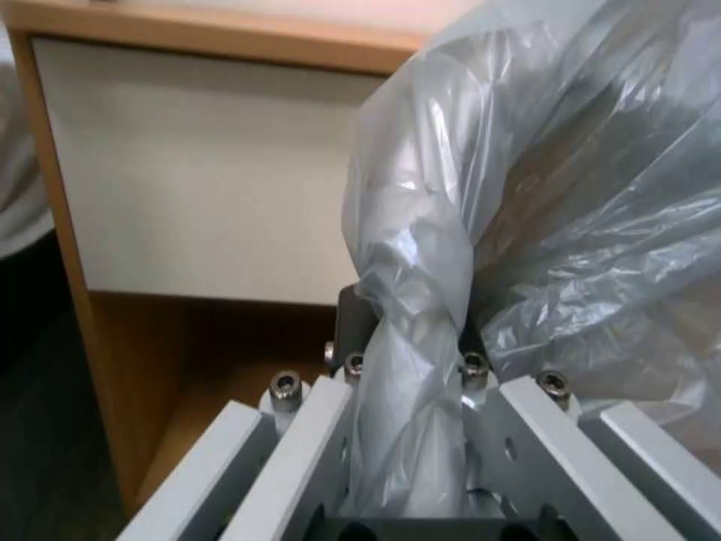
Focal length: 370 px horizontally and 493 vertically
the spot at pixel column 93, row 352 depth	33 centimeters.
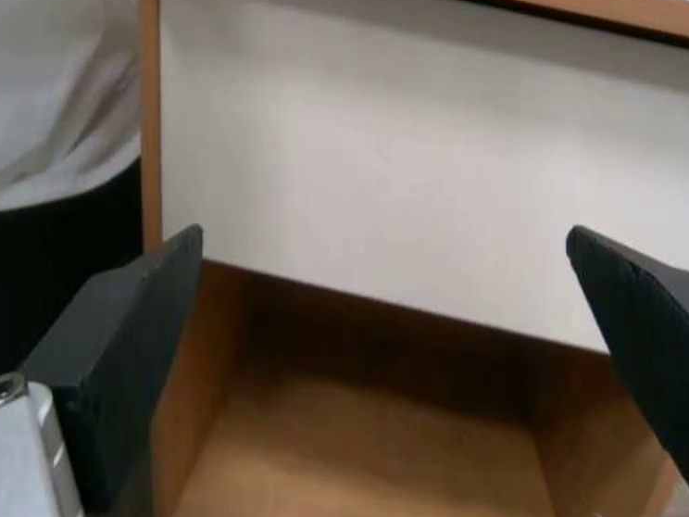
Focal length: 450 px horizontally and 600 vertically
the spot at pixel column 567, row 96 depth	24 centimeters.
